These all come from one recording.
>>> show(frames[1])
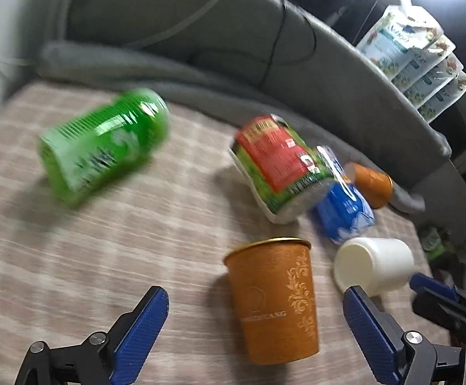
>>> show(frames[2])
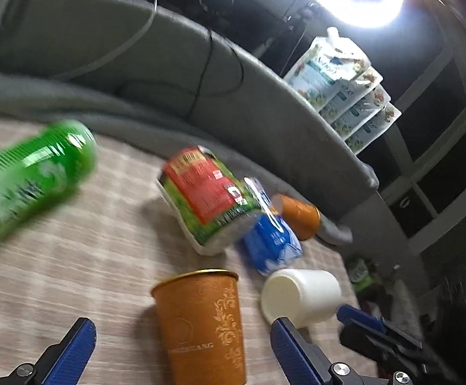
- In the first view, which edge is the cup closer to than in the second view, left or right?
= right
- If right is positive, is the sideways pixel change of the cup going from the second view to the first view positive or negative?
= positive
